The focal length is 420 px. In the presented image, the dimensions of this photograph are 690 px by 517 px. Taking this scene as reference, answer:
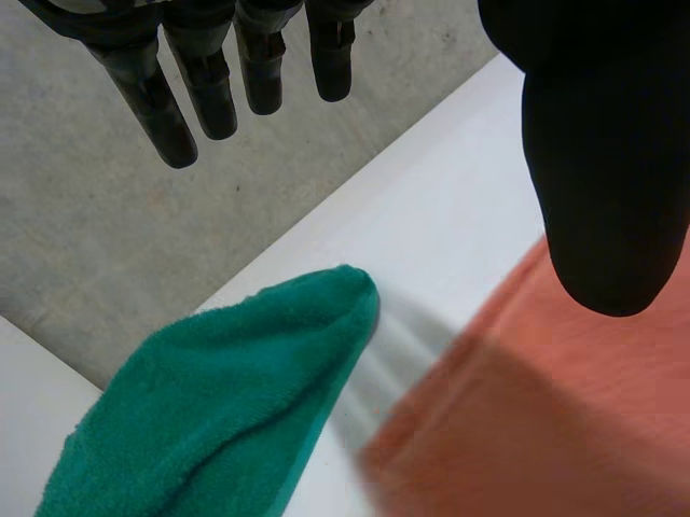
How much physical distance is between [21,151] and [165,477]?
1.678 ft

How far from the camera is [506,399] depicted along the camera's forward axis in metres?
0.196

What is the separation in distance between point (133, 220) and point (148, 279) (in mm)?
91

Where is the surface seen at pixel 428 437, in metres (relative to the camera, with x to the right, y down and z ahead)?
(0.040, 0.086, 0.206)

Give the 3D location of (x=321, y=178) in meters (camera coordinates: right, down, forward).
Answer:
(-0.039, -0.134, 0.678)

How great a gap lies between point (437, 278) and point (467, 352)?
8.0 cm

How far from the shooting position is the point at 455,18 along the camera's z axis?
2.237 ft

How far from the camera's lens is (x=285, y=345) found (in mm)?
290

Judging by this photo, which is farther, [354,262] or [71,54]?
[71,54]

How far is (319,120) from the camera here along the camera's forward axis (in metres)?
0.655

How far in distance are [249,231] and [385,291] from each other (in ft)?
1.255

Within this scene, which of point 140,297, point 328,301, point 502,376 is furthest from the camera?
point 140,297

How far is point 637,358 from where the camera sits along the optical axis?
0.574ft

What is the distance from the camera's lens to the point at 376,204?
503 millimetres

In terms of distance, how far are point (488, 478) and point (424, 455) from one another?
3.5 cm

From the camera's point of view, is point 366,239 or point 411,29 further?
point 411,29

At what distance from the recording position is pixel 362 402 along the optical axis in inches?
9.94

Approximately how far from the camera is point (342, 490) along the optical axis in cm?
21.4

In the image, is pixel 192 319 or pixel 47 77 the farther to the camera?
pixel 47 77

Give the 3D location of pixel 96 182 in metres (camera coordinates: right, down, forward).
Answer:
(-0.345, -0.110, 0.581)

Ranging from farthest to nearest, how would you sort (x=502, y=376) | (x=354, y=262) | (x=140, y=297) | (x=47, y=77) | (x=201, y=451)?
(x=140, y=297) → (x=47, y=77) → (x=354, y=262) → (x=201, y=451) → (x=502, y=376)

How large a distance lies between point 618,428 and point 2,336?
667 mm

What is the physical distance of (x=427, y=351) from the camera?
0.251 m
